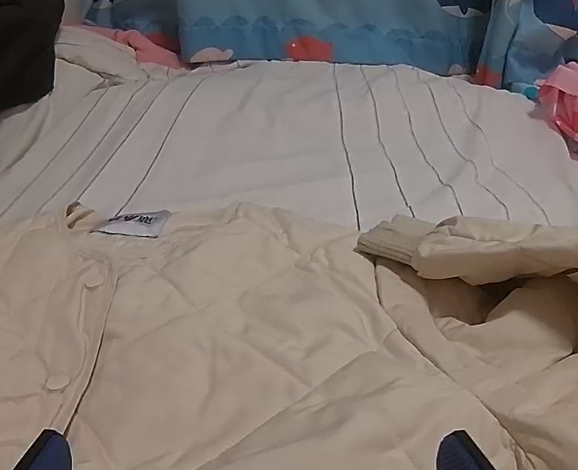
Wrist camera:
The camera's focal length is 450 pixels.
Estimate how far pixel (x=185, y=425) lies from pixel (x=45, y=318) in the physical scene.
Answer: 10 cm
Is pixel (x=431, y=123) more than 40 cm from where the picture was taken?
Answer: yes
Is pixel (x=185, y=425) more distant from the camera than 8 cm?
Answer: yes
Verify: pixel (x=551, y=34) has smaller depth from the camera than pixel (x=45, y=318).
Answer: no
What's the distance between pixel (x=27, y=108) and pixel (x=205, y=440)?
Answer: 64 cm
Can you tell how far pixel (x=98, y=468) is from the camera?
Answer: 14 cm
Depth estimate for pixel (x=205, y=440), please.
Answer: 15 cm
